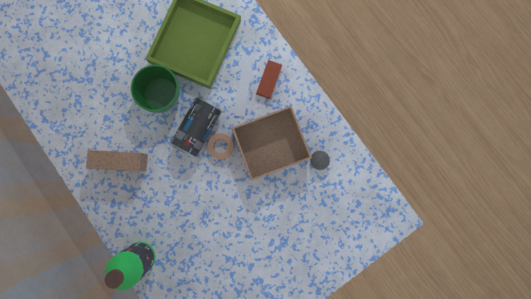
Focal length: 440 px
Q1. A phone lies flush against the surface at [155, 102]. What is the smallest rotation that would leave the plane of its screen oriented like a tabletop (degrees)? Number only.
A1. 0

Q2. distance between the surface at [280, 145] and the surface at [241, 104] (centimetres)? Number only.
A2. 12.7

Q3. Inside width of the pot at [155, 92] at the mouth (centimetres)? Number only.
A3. 9.3

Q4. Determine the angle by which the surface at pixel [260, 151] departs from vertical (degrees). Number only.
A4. 90

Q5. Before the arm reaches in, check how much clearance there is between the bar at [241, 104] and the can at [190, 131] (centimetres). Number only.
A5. 3.4

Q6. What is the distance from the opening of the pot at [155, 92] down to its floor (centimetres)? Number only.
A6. 7.8

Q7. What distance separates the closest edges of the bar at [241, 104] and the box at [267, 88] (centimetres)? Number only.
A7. 1.8

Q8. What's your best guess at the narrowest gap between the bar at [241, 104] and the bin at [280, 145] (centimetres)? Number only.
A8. 1.9

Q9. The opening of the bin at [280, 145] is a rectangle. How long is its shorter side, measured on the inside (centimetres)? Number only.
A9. 11.0

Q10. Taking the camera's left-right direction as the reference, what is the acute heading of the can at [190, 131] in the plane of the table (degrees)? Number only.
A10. 62

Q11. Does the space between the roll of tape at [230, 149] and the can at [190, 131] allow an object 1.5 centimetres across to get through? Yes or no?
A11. No

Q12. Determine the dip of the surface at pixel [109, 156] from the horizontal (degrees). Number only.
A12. 0

